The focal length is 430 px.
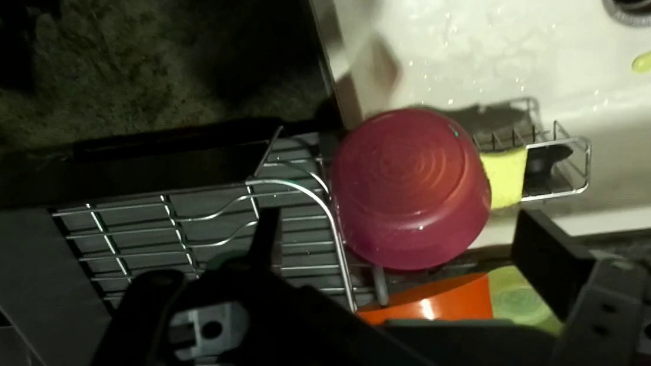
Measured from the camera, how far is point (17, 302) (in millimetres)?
384

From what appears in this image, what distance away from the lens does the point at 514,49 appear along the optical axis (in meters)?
0.563

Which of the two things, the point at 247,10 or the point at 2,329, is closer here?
the point at 247,10

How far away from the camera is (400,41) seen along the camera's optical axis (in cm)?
57.0

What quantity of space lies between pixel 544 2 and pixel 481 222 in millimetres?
391

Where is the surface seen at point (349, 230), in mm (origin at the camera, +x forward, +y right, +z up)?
(294, 16, -33)

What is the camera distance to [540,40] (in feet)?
1.821

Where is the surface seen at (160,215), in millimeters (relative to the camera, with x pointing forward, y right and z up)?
(440, -170, -33)

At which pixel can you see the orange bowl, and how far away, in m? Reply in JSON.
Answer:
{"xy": [441, 304], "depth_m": 0.351}

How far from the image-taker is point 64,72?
1.384 feet

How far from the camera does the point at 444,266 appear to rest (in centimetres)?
48.7

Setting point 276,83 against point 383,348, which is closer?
point 383,348

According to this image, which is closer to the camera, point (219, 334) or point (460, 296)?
point (219, 334)

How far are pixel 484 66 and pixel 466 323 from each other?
0.547 m

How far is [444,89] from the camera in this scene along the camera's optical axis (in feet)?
1.969

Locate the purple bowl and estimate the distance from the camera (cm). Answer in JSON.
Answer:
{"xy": [411, 189], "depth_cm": 27.2}

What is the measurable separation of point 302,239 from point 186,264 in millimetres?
138

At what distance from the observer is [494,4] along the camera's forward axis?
54.0cm

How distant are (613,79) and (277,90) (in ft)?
1.468
